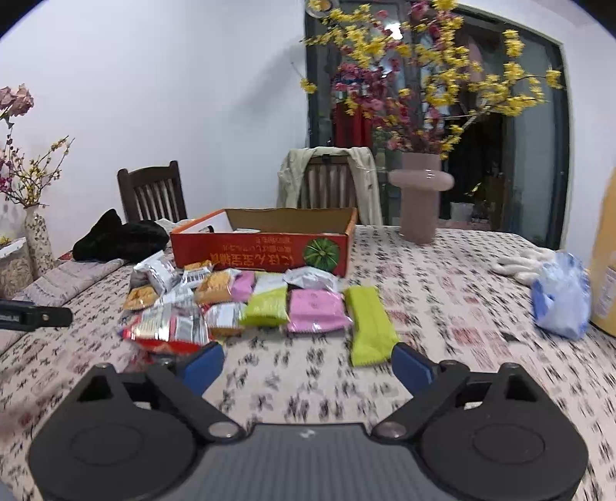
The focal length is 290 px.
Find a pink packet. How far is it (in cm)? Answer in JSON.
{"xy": [315, 310], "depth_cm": 32.1}
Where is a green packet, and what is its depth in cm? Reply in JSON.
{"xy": [268, 308], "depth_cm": 31.3}
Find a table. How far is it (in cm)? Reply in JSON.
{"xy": [443, 293], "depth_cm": 38.7}
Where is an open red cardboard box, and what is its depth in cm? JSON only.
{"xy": [261, 253], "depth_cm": 45.8}
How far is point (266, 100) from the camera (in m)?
1.722
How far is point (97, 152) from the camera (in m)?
0.745
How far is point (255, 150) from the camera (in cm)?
184.9
